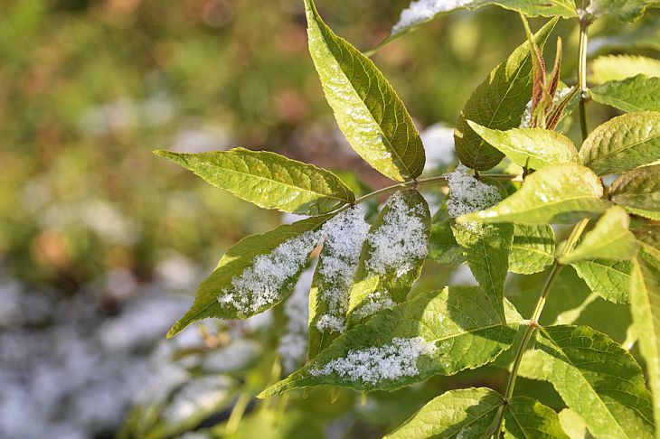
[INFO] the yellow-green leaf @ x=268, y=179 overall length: 6.3 centimeters
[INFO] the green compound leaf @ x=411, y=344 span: 7.8 centimeters
